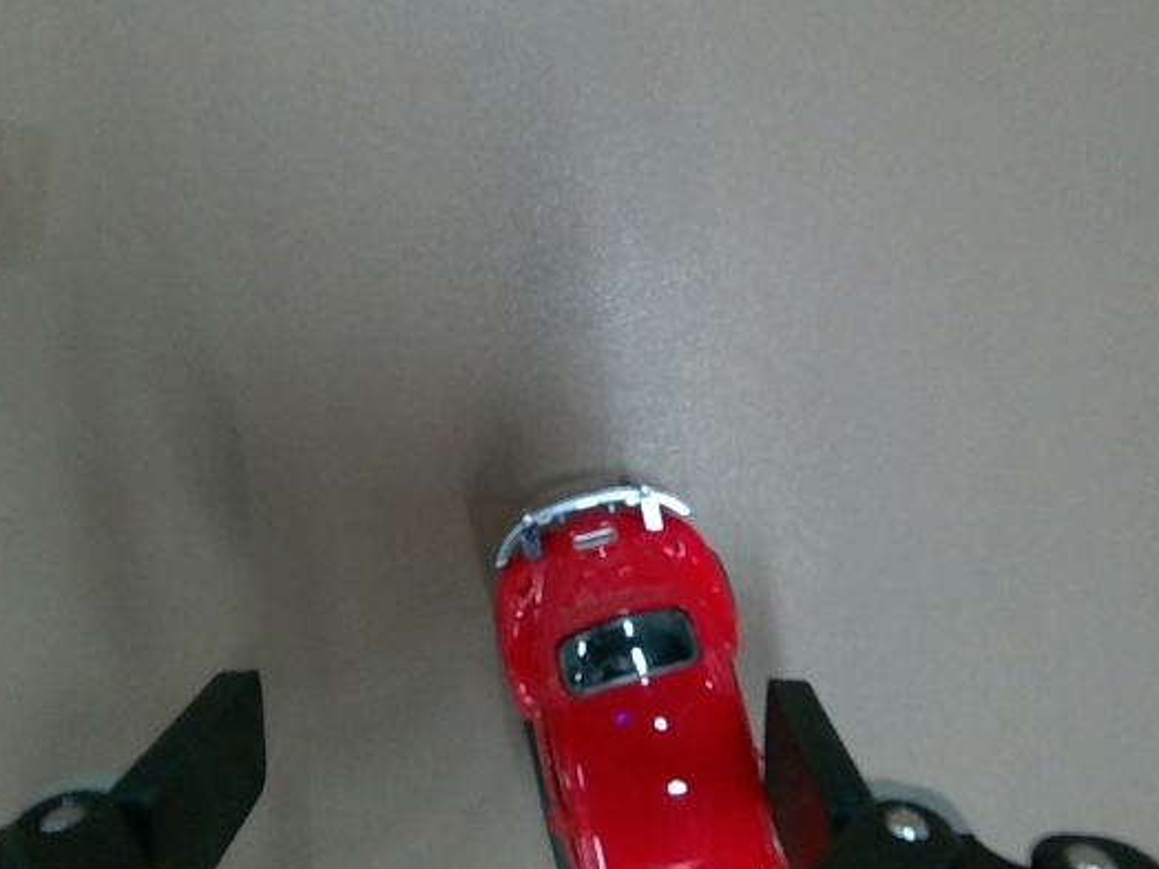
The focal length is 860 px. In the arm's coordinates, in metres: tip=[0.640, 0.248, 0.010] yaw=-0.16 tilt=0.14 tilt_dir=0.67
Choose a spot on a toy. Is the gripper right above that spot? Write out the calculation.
Toy: at (629, 717)
Going straight down, the gripper lands at: (522, 699)
Gap right in the picture ≈ 0.018 m
Gap up in the picture ≈ 0.003 m
Picture right, in the arm's axes = (cos(yaw), sin(yaw)) = (cos(-0.16), sin(-0.16)) = (0.987, -0.159)
Picture up, in the arm's axes = (-sin(yaw), cos(yaw)) = (0.159, 0.987)
Move = gap right × picture right + gap up × picture up = 0.018 × (0.987, -0.159) + 0.003 × (0.159, 0.987) = (0.018, 0.000) m
Goal = tip + move = (0.640, 0.248) + (0.018, 0.000) = (0.658, 0.248) m
Length of the move = √(0.018² + 0.000²) = 0.018 m
Lined up (within 0.02 m)? 0.018 < 0.02, so yes
